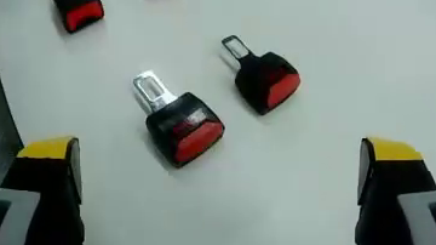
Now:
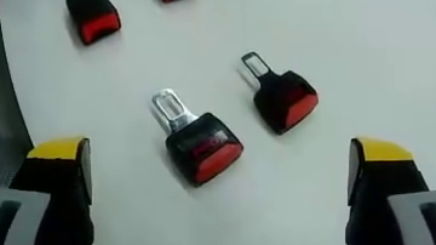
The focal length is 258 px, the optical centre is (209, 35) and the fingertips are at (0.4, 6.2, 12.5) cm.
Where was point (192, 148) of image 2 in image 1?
[172, 127]
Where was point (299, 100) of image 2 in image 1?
[280, 79]
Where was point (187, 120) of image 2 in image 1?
[167, 100]
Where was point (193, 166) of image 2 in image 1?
[173, 146]
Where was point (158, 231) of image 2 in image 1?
[140, 214]
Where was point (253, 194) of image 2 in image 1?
[236, 175]
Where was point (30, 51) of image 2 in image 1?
[17, 41]
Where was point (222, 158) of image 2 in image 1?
[203, 137]
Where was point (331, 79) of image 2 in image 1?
[313, 62]
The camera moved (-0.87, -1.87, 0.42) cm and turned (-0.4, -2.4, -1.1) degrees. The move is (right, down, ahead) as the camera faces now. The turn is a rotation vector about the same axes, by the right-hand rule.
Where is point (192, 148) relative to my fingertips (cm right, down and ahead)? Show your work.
Match in image 1: (172, 127)
Lens distortion: too large to triangulate
Depth ≈ 18.5 cm
Right of the camera ≈ -1.4 cm
Down from the camera ≈ 8.7 cm
From the fingertips = (right, down, depth) − fingertips = (-1.4, 8.7, 18.5) − (0.4, 6.2, 12.5) = (-1.8, 2.5, 6.0) cm
If I closed now, would that point be between the fingertips? no
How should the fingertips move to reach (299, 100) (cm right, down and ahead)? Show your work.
Match in image 1: (280, 79)
Lens distortion: too large to triangulate
Depth ≈ 22.3 cm
Right of the camera ≈ 8.3 cm
Down from the camera ≈ 6.0 cm
From the fingertips = (right, down, depth) − fingertips = (8.3, 6.0, 22.3) − (0.4, 6.2, 12.5) = (7.9, -0.2, 9.8) cm
If I closed now, would that point be between the fingertips? no
